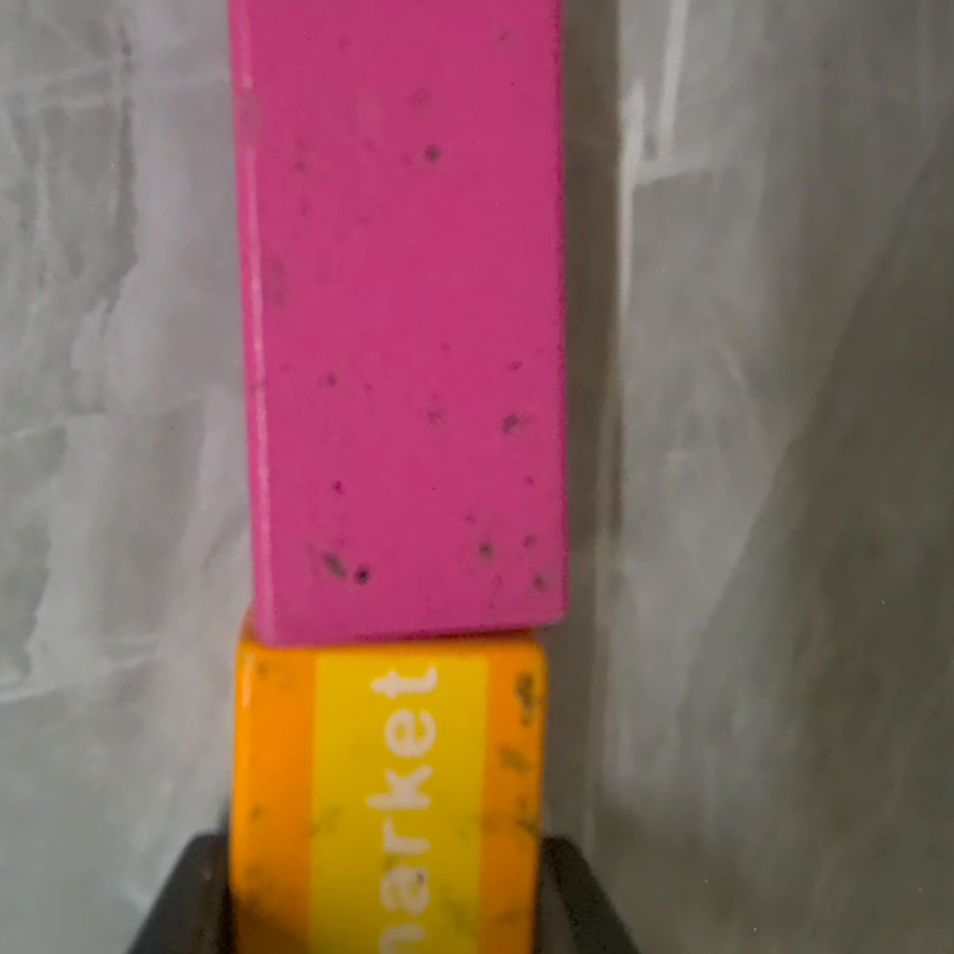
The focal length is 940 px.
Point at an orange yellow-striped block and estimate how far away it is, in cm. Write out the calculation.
Position in the image: (385, 738)
Endpoints: (234, 908), (532, 918)
Size in pixels = sqrt((532 - 234)^2 + (918 - 908)^2) = 298 px
True size: about 2.7 cm
Distance from the camera = focal length * true size / size in pixels = 940 * 2.7 / 298 = 8.5 cm
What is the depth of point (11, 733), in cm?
9.4
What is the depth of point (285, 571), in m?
0.08
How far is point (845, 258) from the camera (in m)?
0.10
